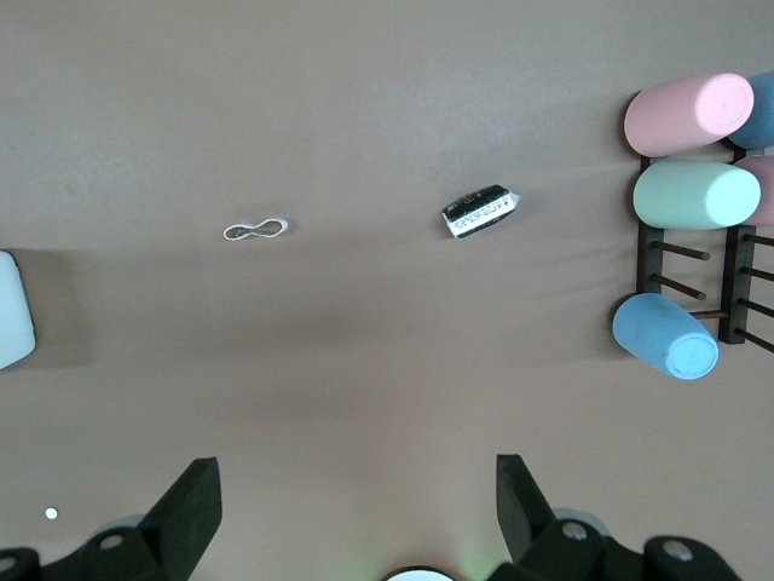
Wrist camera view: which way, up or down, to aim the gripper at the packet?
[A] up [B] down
A

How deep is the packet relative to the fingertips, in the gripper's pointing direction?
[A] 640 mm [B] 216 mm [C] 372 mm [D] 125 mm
C

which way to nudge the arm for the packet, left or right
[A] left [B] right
B

